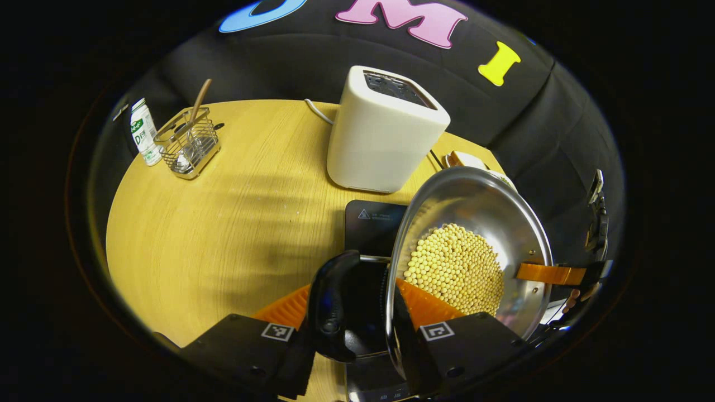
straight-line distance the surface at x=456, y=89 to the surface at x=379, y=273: 71 cm
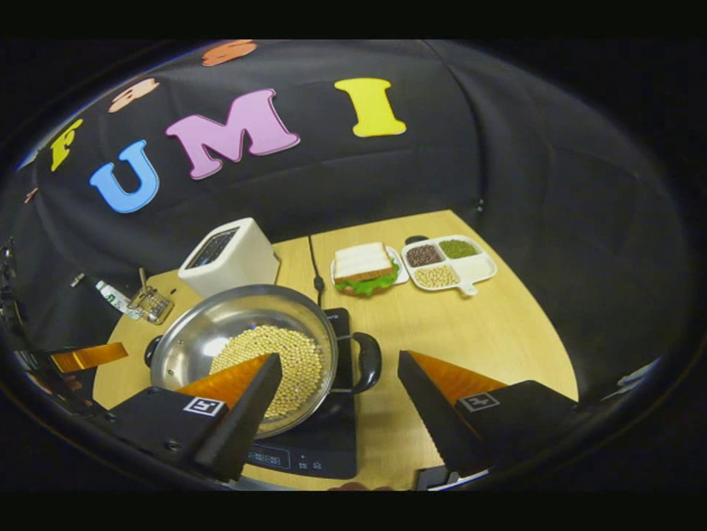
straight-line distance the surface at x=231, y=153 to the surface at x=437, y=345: 67 cm
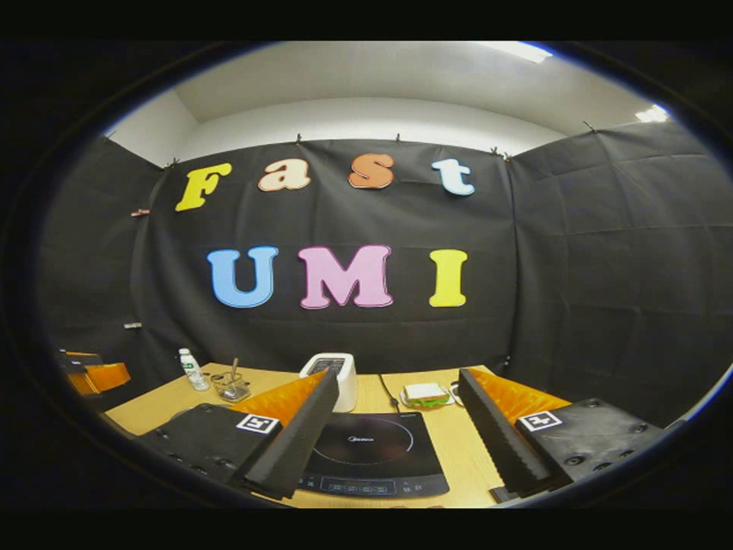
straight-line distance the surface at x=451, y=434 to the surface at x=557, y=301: 71 cm
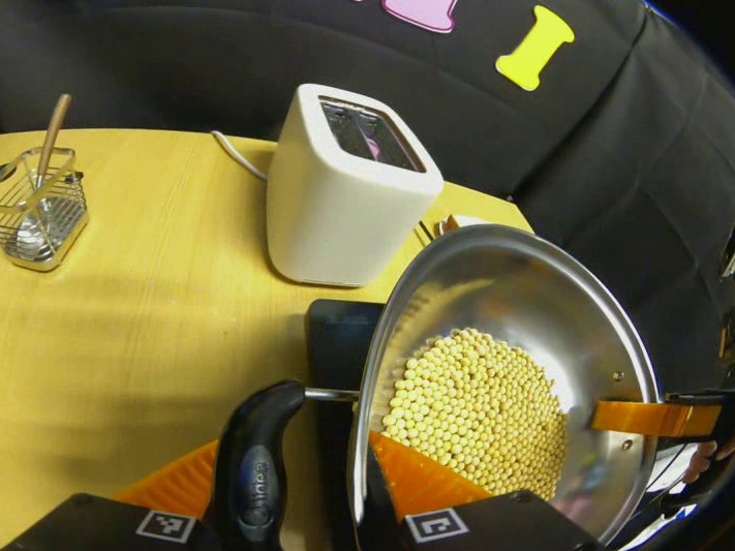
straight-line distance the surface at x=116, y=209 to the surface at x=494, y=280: 40 cm
